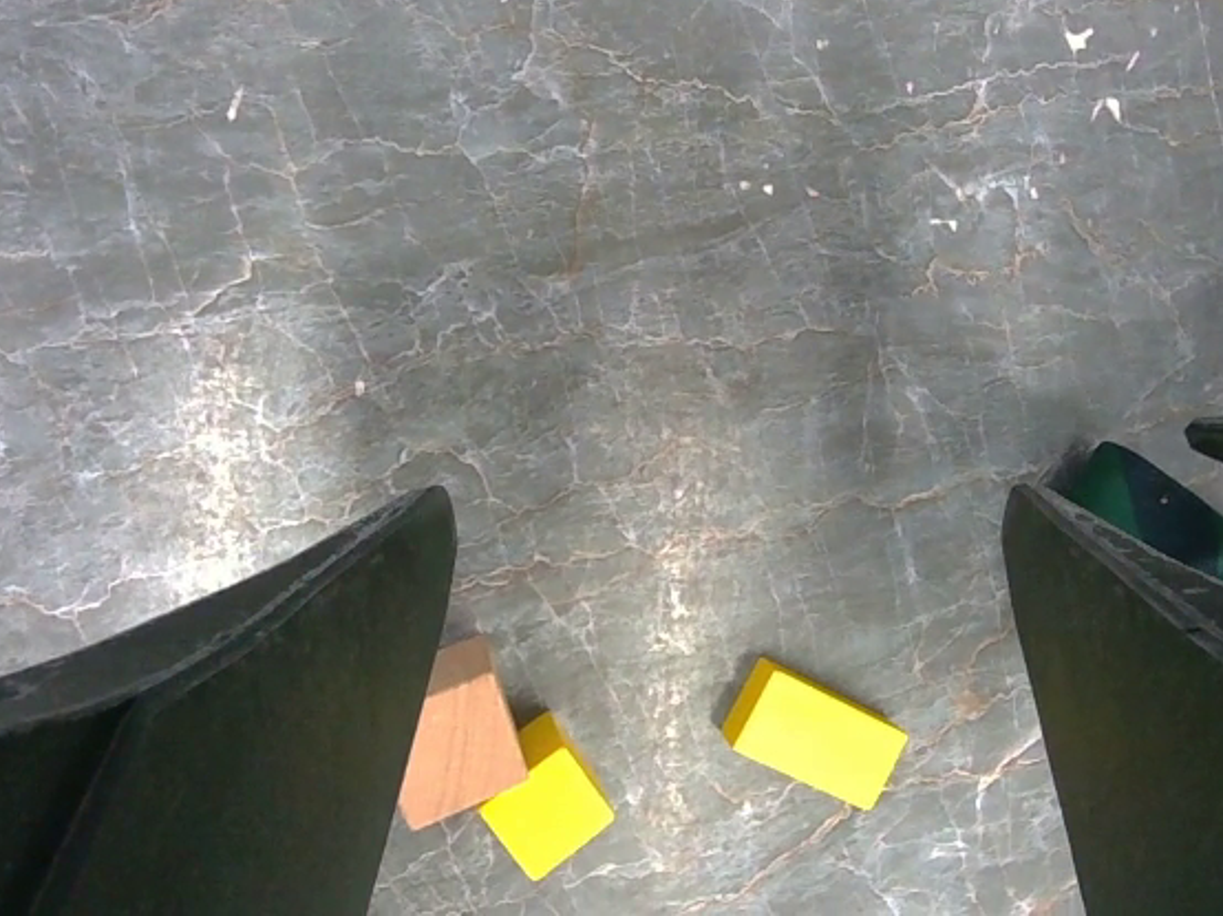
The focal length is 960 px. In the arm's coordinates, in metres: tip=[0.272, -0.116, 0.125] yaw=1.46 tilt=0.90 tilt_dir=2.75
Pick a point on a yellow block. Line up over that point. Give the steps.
Yellow block: pixel (798, 729)
Where the gripper would land: (588, 447)
Error right in the picture ≈ 0.057 m
Error up in the picture ≈ -0.081 m
Picture right, in the arm's axes = (cos(yaw), sin(yaw)) = (cos(1.46), sin(1.46)) = (0.111, 0.994)
Picture up, in the arm's axes = (-sin(yaw), cos(yaw)) = (-0.994, 0.111)
Move = error right × picture right + error up × picture up = 0.057 × (0.111, 0.994) + (-0.081) × (-0.994, 0.111) = (0.087, 0.048) m
Target = tip + move = (0.272, -0.116) + (0.087, 0.048) = (0.359, -0.068) m
Length of the move = √(0.087² + 0.048²) = 0.099 m
Already lined up (within 0.02 m)? 0.099 ≥ 0.02, so no
